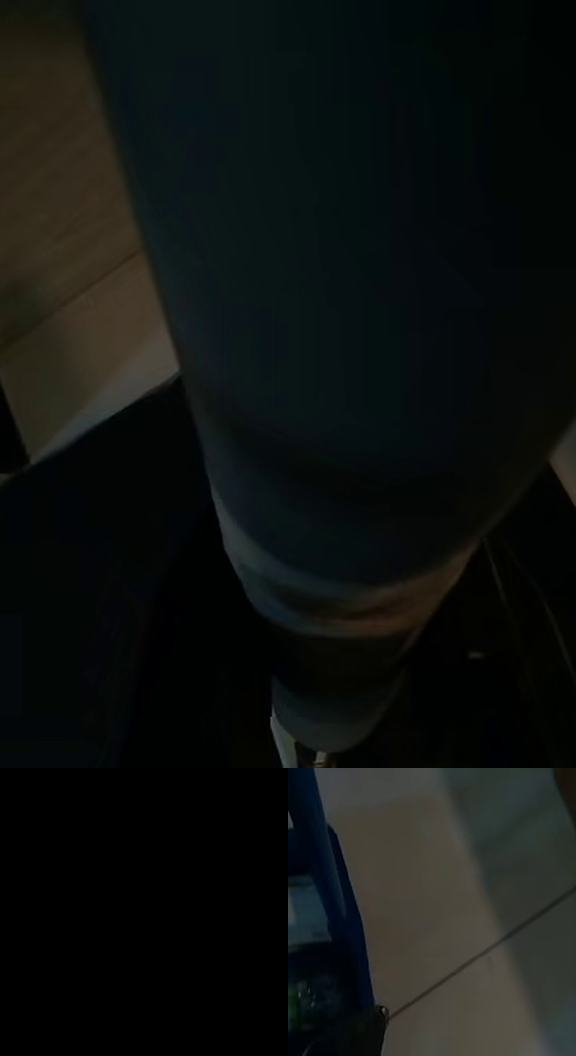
- Depth estimate for the point at (306, 973), please. (Unit: millimeters) Just the number.
= 627
- Depth estimate for the point at (394, 951), please. (Unit: millimeters) Just the number.
= 676
- Depth estimate for the point at (470, 1009), please. (Unit: millimeters) Just the number.
= 668
- Depth estimate for the point at (535, 1010), please. (Unit: millimeters) Just the number.
= 676
- Depth estimate for the point at (453, 966), please. (Unit: millimeters) Just the number.
= 679
- Depth estimate for the point at (325, 963), please. (Unit: millimeters) Just the number.
= 638
